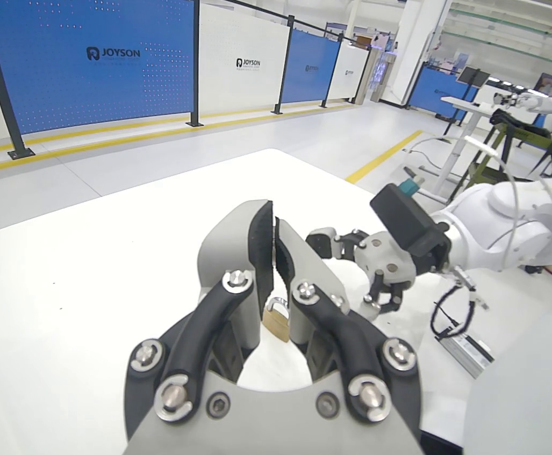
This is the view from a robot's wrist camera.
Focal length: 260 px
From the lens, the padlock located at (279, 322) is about 0.32 m away.
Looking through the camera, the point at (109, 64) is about 1.82 m away.
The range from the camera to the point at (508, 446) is 0.20 m.
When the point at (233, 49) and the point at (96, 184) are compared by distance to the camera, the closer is the point at (96, 184).
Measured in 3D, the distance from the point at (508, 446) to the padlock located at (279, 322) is 0.25 m.
